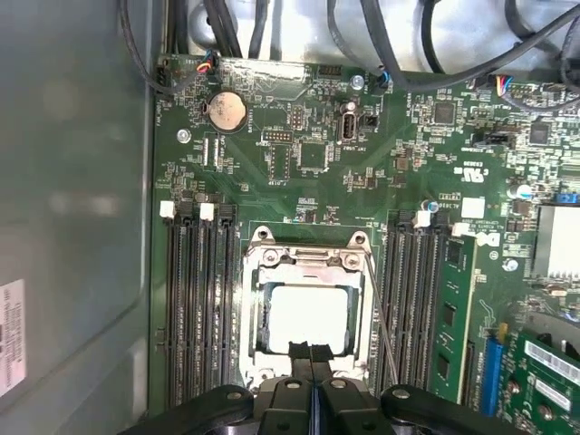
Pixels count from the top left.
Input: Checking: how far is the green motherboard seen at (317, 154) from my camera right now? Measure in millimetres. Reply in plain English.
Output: The green motherboard seen at (317, 154) sits 205 millimetres from the camera.
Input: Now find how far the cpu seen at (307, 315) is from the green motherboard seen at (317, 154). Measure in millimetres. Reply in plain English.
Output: The real-world distance between the green motherboard seen at (317, 154) and the cpu seen at (307, 315) is approximately 92 millimetres.
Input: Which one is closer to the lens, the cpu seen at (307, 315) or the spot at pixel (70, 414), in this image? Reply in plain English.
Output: Between the cpu seen at (307, 315) and the spot at pixel (70, 414), the one closer to the camera is the spot at pixel (70, 414).
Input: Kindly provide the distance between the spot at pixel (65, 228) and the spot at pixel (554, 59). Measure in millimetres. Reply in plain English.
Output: The straight-line distance between the spot at pixel (65, 228) and the spot at pixel (554, 59) is 273 millimetres.
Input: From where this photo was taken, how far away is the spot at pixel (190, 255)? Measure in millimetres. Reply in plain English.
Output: The camera is separated from the spot at pixel (190, 255) by 204 millimetres.
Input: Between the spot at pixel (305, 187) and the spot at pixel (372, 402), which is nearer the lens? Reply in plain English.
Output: Checking the spot at pixel (372, 402) against the spot at pixel (305, 187), the one with less depth is the spot at pixel (372, 402).
